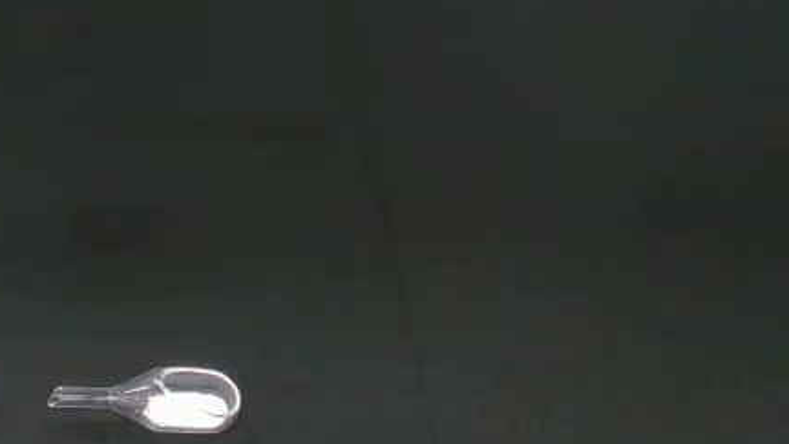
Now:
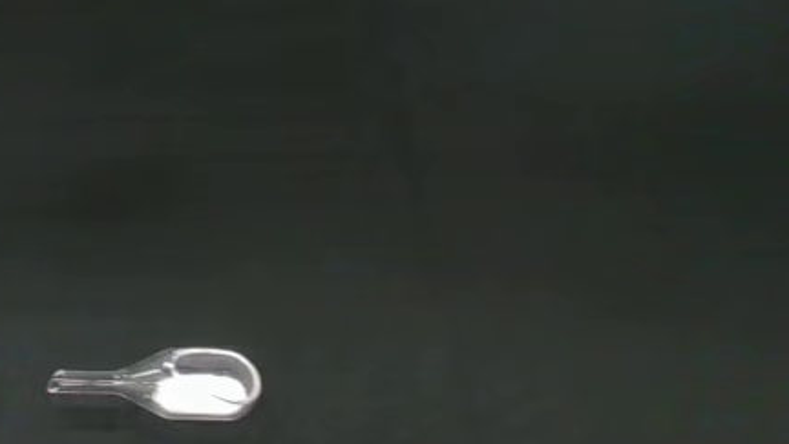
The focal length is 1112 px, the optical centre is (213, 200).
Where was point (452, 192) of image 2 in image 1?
[423, 234]
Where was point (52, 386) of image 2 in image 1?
[52, 400]
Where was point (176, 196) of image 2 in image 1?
[170, 234]
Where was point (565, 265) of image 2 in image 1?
[525, 301]
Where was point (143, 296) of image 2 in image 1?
[137, 323]
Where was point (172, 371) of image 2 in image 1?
[162, 388]
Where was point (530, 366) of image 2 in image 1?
[489, 390]
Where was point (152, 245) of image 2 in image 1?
[147, 278]
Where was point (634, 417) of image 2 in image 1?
[583, 437]
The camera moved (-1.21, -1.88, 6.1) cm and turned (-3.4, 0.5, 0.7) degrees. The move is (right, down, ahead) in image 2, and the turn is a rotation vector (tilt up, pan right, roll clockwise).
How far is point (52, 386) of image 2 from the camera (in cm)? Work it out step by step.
Same point in image 1: (52, 400)
Lens distortion: small
Corrected for the turn = (52, 400) rotated by (3.4, -0.5, -0.7) degrees = (46, 335)
Parallax in y = 335 - 386 = -51 px
Pixels from centre = 335 - 200 = 135 px
Depth = (focal length · move down - pixels from centre · move ahead) / parallax = (1112 · (-1.88) - 135 · 6.1) / (-51) = (-2090.56 - 823.5) / (-51) = -2914.06 / (-51) = 57.1 cm
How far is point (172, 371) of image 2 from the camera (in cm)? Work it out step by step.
Same point in image 1: (162, 388)
Lens distortion: small
Corrected for the turn = (162, 388) rotated by (3.4, -0.5, -0.7) degrees = (155, 321)
Parallax in y = 321 - 371 = -50 px
Pixels from centre = 321 - 200 = 121 px
Depth = (focal length · move down - pixels from centre · move ahead) / parallax = (1112 · (-1.88) - 121 · 6.1) / (-50) = (-2090.56 - 738.1) / (-50) = -2828.66 / (-50) = 56.6 cm
